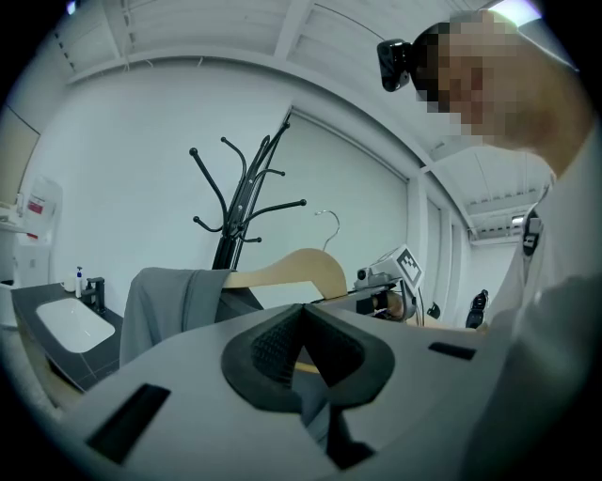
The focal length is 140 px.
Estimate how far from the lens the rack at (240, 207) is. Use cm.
Its depth is about 40.8 cm.
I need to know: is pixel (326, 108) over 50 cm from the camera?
yes
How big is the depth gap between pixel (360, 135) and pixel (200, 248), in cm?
Close to 53.8 cm.
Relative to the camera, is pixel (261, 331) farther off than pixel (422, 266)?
no
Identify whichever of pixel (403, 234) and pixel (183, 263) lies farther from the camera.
Pixel (403, 234) is further away.
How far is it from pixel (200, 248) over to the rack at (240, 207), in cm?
Just about 39.1 cm.
